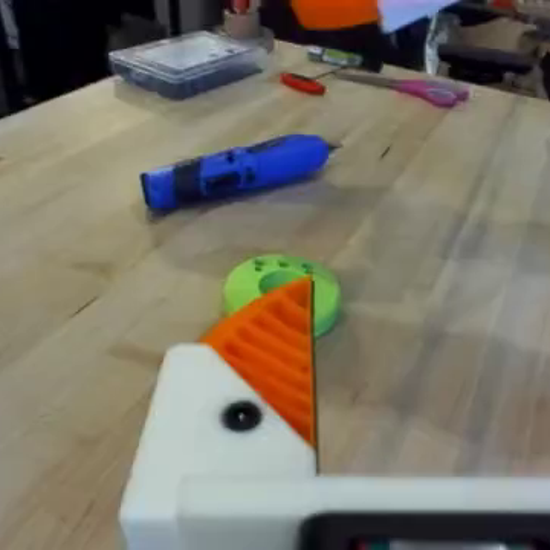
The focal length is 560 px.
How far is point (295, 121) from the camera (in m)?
0.732
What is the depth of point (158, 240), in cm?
49.1
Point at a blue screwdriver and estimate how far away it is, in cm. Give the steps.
Pixel: (240, 170)
Opposite edges: (234, 148), (244, 191)
Span in pixels = √((244 − 234)² + (191 − 148)²) = 44 px
Actual span ≈ 4.3 cm
Distance from the camera = focal length × actual span / span in pixels = 560 × 4.3 / 44 = 54.7 cm
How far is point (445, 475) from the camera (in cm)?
34.0
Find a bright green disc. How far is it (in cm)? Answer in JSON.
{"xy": [271, 269], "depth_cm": 43.9}
